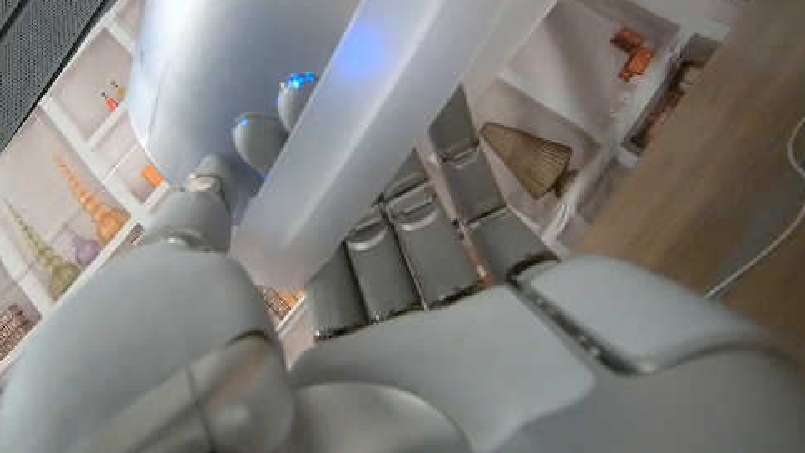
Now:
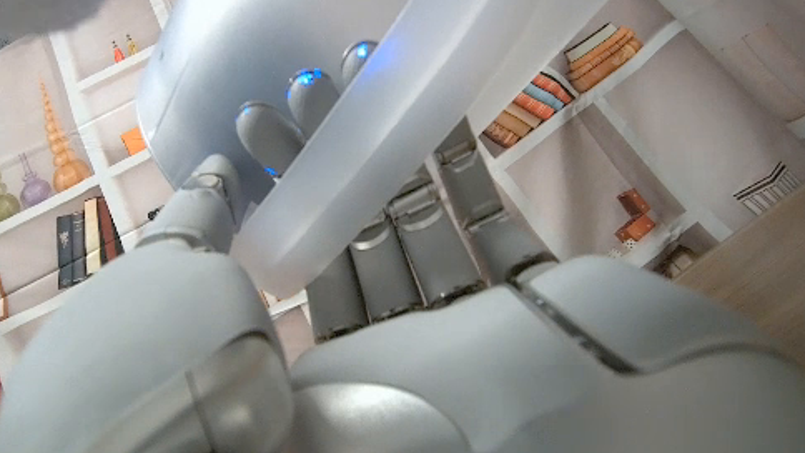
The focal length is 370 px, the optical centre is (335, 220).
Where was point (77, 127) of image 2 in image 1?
[101, 181]
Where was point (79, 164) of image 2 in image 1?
[114, 212]
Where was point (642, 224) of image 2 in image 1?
[642, 55]
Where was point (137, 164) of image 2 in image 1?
[163, 192]
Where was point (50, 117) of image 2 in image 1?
[74, 182]
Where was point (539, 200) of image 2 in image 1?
[537, 74]
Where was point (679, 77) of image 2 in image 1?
out of view
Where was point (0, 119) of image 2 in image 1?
[33, 201]
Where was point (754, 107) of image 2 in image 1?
out of view
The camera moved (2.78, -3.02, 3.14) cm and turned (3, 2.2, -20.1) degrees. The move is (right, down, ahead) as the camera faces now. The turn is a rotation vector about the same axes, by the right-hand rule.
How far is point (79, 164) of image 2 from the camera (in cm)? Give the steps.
Match in image 1: (114, 212)
Lens distortion: small
Corrected for the turn = (114, 212) rotated by (-3, -2.2, 20.1) degrees = (109, 152)
Shift in x = 109 - 79 = 30 px
Pixels from centre = 109 - 335 = -226 px
Depth = (focal length * move right - pixels from centre * move ahead) / shift = (370 * 2.78 - (-226) * 3.14) / 30 = (1028.6 - (-709.64)) / 30 = 1738.24 / 30 = 57.9 cm
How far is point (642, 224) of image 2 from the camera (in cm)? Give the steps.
Match in image 1: (642, 55)
Lens distortion: small, but non-square pixels can throw off triangulation
Depth by eye: about 49.5 cm
